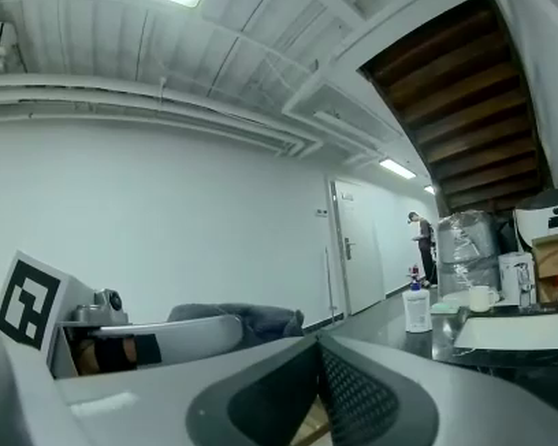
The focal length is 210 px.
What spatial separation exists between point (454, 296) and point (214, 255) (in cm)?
205.0

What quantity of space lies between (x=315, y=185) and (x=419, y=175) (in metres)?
2.871

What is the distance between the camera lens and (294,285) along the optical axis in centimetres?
225.9

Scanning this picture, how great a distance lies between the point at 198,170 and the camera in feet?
6.677

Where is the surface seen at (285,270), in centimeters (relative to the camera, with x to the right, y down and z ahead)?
(5.9, 51.8, 224.9)

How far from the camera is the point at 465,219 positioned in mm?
1284

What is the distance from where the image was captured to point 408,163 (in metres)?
3.461

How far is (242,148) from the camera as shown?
2.342 metres

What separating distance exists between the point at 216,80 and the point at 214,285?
1.898 meters

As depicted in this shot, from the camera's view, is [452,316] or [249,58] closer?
[452,316]

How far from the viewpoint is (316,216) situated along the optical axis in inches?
104.46

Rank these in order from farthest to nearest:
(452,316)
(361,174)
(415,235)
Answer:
(415,235) > (361,174) > (452,316)

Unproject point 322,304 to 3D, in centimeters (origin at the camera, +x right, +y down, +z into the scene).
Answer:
(50.1, 99.5, 236.6)

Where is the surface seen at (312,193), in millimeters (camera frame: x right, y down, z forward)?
(435, -394, 2710)

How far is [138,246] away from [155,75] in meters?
1.502

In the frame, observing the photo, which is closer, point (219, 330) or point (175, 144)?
point (219, 330)

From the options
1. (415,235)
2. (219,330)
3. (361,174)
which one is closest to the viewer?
(219,330)

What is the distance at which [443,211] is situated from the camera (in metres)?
2.149

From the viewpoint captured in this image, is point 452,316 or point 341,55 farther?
point 341,55

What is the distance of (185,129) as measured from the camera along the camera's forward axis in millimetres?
2040

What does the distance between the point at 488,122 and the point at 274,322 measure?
2.472 metres

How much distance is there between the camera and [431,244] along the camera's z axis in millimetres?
3183

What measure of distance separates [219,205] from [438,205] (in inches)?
104.91
